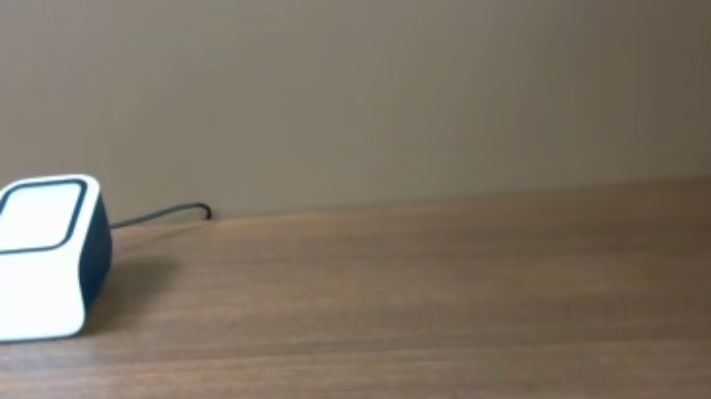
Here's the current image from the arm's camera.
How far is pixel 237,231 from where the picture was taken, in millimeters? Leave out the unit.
608

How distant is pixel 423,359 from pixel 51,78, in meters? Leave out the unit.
0.425

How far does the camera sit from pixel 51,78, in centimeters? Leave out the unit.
57.1

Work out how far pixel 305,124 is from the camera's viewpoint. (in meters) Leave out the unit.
0.605

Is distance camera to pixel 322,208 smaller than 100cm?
Yes

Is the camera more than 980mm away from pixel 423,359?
No

